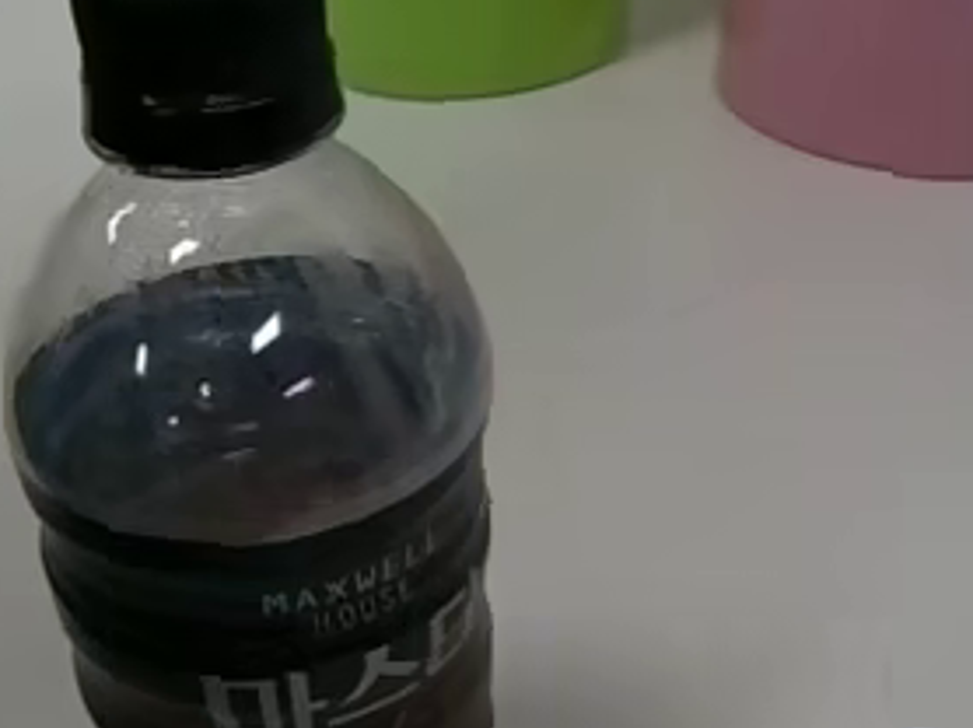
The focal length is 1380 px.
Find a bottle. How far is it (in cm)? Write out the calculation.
Position in the image: (246, 418)
Edge pixels: (19, 458), (481, 455)
Size in the image = √((481 - 19)² + (458 - 455)²) = 462 px
True size ≈ 6.2 cm
Depth = focal length · true size / size in the image = 1380 · 6.2 / 462 = 18.5 cm
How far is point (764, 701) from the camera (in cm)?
29.6
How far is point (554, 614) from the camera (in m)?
0.320
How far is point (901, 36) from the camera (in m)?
0.450
